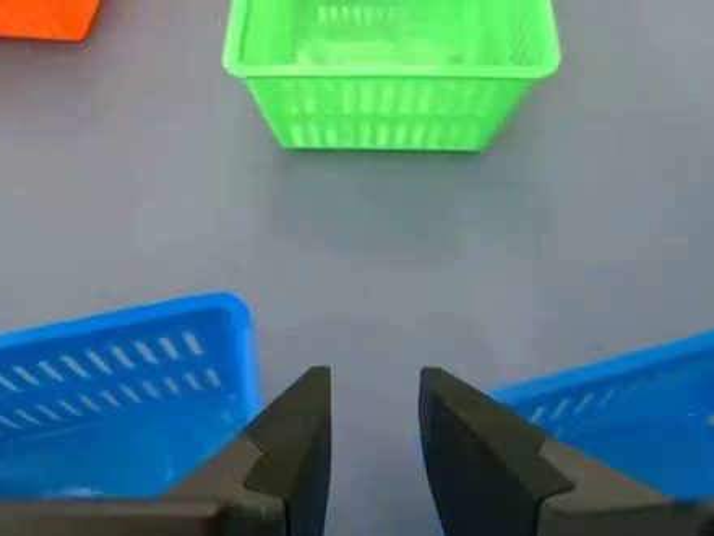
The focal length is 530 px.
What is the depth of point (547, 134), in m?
0.234
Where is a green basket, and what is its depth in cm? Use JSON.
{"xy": [374, 73], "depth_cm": 17.5}
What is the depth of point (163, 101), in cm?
24.9
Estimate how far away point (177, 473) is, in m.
0.180
